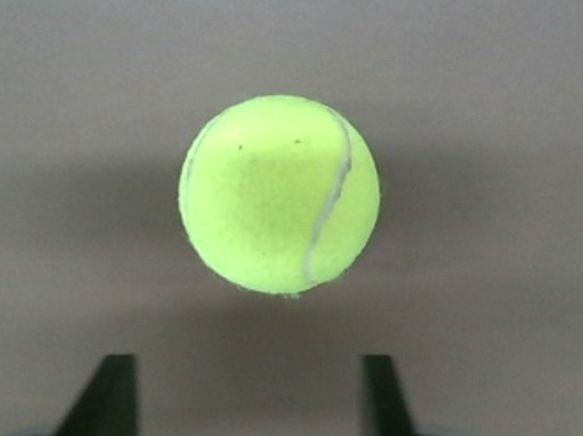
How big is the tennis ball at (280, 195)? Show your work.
True span ≈ 6.3 cm
Edge pixels: (179, 195), (378, 195)
Apparent span = 378 - 179 = 199 px
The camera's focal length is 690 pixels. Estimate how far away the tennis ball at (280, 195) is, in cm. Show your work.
Depth = focal length * true span / apparent span = 690 * 6.3 / 199 = 21.8 cm
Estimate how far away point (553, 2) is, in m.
0.250
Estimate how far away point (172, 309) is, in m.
0.265
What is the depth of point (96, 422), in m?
0.134
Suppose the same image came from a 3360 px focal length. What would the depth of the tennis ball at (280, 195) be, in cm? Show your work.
Depth = focal length * true span / apparent span = 3360 * 6.3 / 199 = 106.4 cm
